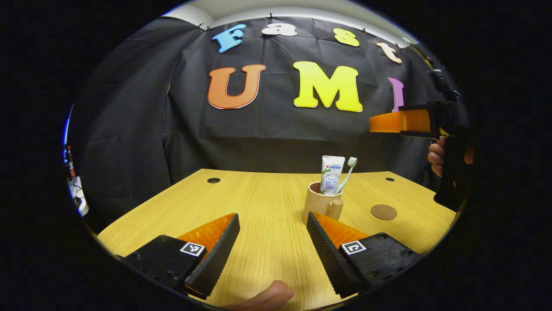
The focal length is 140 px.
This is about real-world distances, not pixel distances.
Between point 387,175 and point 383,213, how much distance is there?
1.404ft

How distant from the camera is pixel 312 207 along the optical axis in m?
0.26

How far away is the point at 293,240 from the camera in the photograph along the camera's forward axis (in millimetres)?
219

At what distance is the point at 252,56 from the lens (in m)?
0.52

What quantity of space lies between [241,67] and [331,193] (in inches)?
28.09

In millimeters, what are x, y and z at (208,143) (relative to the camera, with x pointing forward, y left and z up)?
(594, 306, 82)

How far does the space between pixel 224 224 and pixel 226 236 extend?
0.066ft

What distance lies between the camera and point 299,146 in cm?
61.7

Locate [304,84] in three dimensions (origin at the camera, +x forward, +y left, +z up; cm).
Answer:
(55.5, -14.4, 39.5)

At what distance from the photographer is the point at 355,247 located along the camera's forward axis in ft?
0.20

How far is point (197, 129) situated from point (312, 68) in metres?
0.66

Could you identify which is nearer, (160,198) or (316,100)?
(160,198)

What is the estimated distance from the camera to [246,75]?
540mm

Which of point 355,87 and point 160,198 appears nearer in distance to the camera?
point 160,198

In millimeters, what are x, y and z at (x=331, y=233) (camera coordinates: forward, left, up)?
(94, -49, -72)

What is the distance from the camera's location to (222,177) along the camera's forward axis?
21.45 inches

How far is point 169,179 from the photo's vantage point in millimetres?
588

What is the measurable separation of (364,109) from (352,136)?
178mm

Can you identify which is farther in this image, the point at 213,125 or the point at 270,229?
the point at 213,125

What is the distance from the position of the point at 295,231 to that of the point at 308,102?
22.84 inches

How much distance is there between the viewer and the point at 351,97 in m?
0.55
